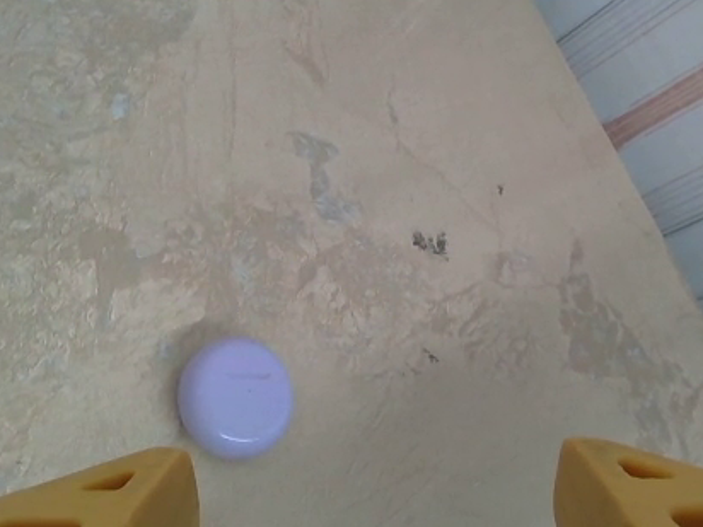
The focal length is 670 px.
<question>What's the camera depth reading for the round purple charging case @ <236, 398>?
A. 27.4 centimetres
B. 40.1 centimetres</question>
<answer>A. 27.4 centimetres</answer>
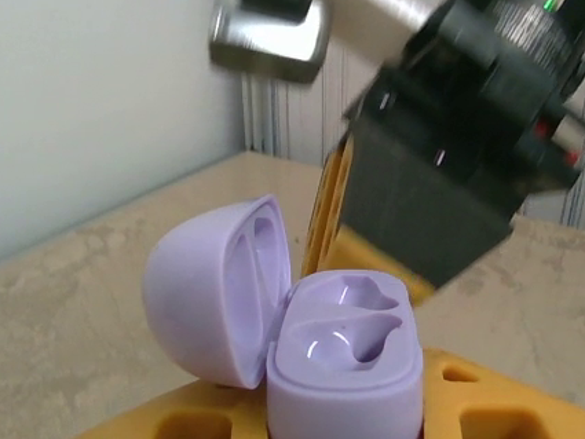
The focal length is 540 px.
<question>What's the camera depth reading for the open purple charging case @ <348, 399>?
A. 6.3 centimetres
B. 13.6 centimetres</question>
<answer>A. 6.3 centimetres</answer>
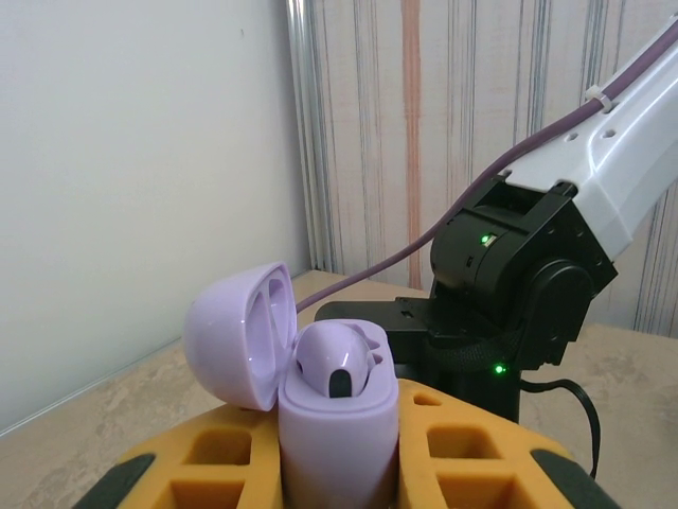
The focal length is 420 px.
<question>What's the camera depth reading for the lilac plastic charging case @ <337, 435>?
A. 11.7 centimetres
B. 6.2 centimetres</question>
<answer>B. 6.2 centimetres</answer>
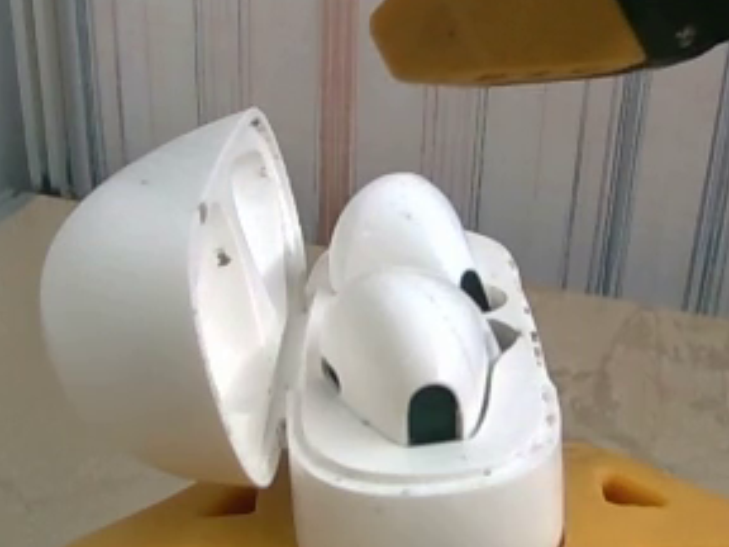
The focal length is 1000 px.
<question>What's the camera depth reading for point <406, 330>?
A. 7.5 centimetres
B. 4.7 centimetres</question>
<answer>A. 7.5 centimetres</answer>
